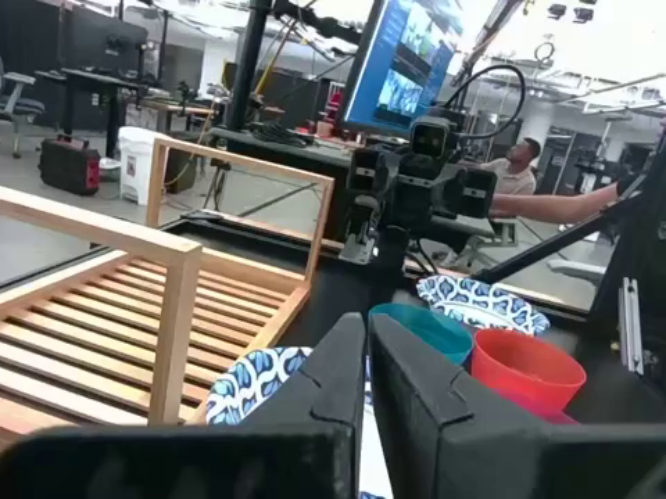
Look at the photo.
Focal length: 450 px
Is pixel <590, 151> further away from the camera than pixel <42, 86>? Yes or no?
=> No
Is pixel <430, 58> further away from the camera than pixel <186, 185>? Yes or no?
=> No
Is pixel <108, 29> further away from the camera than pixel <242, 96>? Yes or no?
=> Yes
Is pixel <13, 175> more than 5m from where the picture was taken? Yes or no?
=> No
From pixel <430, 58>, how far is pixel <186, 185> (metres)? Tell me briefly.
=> 3.91m or so.
